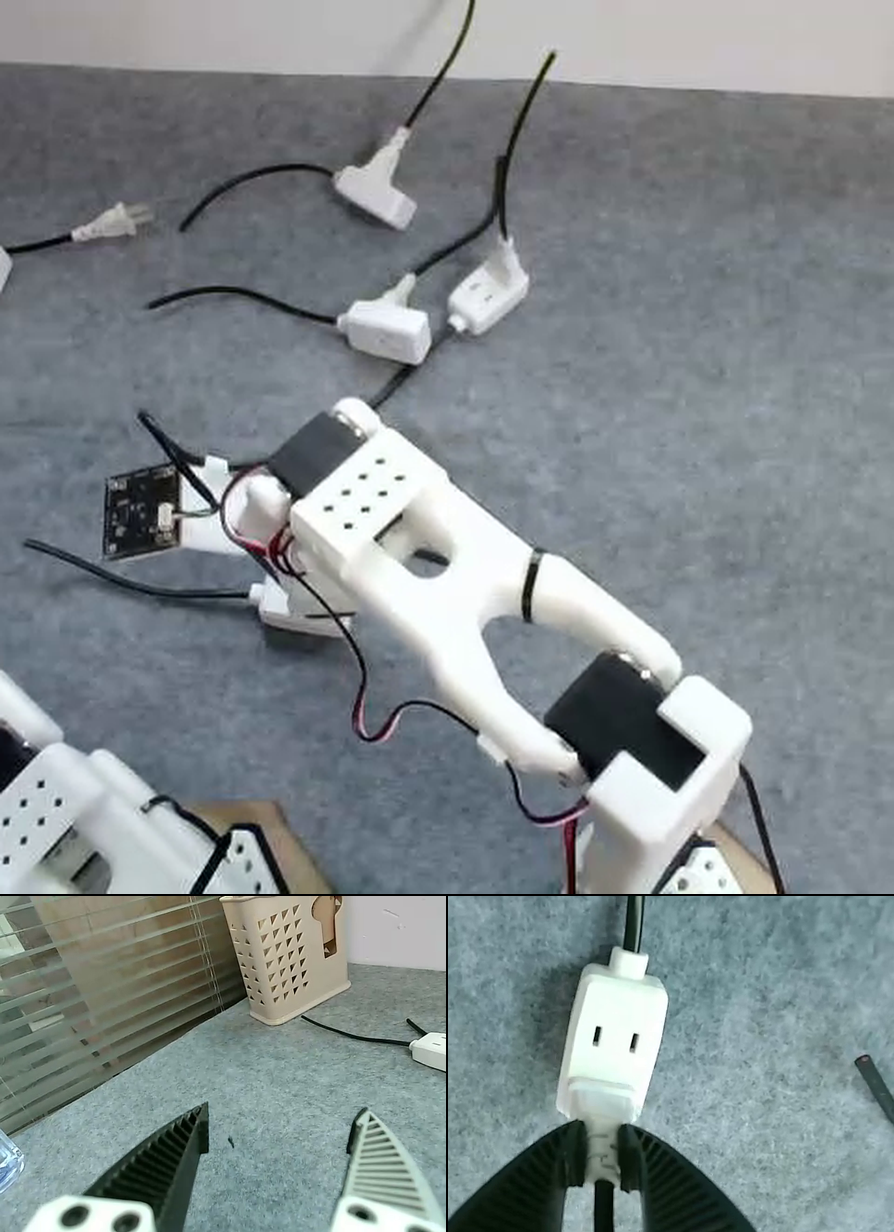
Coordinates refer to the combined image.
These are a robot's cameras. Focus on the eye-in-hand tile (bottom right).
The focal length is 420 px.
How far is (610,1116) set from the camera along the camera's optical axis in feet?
0.430

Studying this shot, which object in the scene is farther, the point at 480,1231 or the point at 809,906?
the point at 809,906

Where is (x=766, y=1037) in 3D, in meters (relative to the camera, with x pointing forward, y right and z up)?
(0.167, 0.037, 0.010)

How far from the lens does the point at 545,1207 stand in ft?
0.305

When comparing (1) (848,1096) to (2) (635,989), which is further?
(1) (848,1096)

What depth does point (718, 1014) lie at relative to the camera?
0.160m

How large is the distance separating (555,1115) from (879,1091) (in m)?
0.132

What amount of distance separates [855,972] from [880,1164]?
0.094 m

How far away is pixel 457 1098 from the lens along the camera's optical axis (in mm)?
160

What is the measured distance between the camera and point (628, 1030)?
0.133 meters

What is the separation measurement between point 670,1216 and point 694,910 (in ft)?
0.329

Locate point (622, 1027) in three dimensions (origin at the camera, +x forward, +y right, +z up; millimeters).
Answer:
(133, -15, 12)

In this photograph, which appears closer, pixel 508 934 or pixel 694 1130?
pixel 508 934

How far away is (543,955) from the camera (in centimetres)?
14.3

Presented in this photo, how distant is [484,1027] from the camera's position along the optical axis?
0.150m

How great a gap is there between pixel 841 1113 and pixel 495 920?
0.157 m

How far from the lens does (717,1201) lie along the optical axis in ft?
0.314
